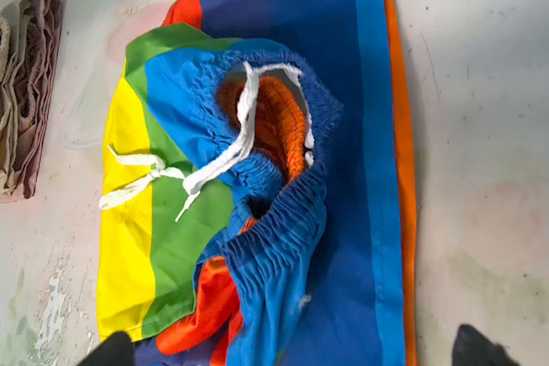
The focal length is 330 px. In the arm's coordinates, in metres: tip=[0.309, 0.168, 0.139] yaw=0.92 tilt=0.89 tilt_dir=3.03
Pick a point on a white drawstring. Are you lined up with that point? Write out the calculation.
White drawstring: at (129, 191)
Spot straight below the gripper: (387, 298)
Error right in the image: about -0.175 m
Error up in the image: about 0.065 m
Image right, in the arm's axes = (cos(yaw), sin(yaw)) = (cos(0.92), sin(0.92)) = (0.606, 0.796)
Image up, in the arm's axes = (-sin(yaw), cos(yaw)) = (-0.796, 0.606)
Move = error right * image right + error up * image up = -0.175 * (0.606, 0.796) + 0.065 * (-0.796, 0.606) = (-0.158, -0.100) m
New position = tip + move = (0.309, 0.168) + (-0.158, -0.100) = (0.151, 0.068) m
Distance to move = sqrt((-0.158)^2 + (-0.100)^2) = 0.187 m
Lined up (within 0.02 m)? 0.187 >= 0.02, so no
